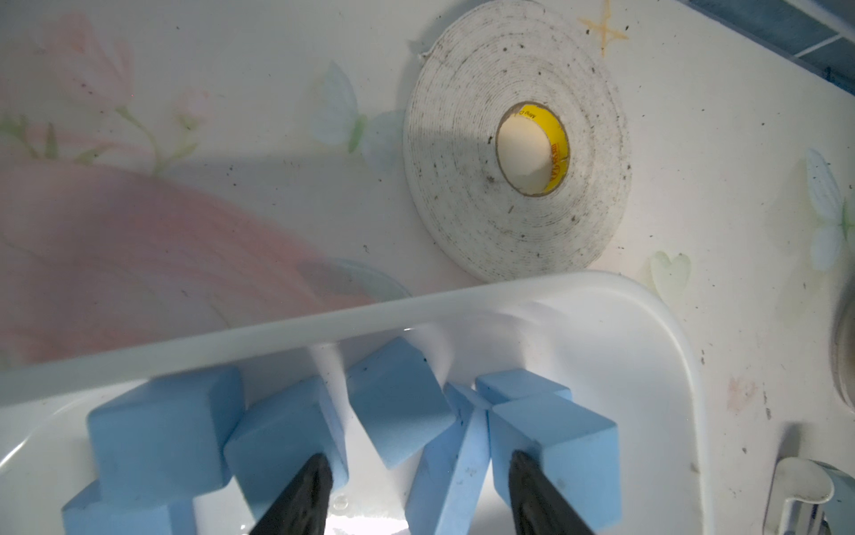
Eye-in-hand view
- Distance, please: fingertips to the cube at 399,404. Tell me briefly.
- 0.7 inches in a straight line.
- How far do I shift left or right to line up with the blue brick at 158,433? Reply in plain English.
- 3.0 inches left to line up with the blue brick at 158,433.
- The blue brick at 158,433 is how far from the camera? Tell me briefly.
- Around 3.5 inches.
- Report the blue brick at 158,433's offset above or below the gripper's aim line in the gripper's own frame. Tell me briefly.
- It's 0.5 inches up.
